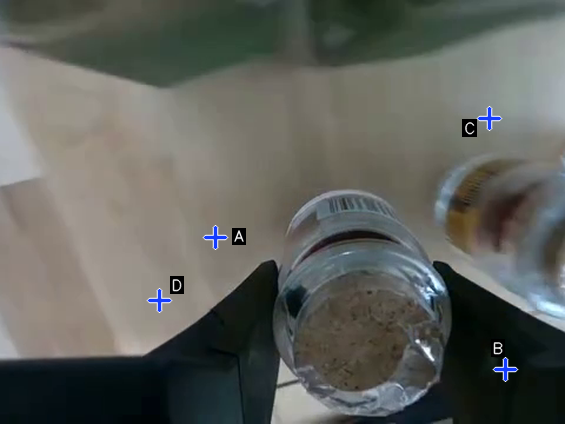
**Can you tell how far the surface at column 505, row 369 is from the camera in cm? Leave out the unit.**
6.0

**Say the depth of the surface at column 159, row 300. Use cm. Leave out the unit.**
19.0

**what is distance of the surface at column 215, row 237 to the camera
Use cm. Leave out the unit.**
18.4

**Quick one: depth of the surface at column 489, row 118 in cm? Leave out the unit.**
17.7

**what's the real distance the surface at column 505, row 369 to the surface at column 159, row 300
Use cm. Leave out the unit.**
16.2

